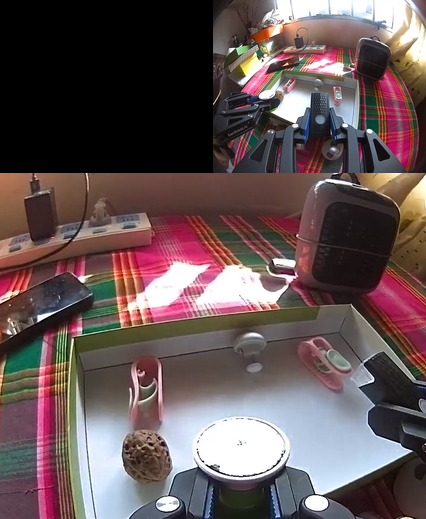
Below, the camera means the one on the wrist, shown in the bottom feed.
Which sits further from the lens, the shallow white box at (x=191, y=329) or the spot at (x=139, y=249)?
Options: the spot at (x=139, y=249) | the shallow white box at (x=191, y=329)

the spot at (x=139, y=249)

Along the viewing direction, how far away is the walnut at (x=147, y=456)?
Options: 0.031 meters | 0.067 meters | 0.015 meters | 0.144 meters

0.144 meters

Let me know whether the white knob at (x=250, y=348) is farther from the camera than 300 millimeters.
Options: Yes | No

No

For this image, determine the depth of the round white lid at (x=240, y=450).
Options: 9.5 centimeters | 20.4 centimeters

9.5 centimeters

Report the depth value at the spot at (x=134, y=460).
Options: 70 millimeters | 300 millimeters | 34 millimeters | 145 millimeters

145 millimeters

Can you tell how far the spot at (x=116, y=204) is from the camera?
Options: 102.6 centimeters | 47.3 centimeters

47.3 centimeters

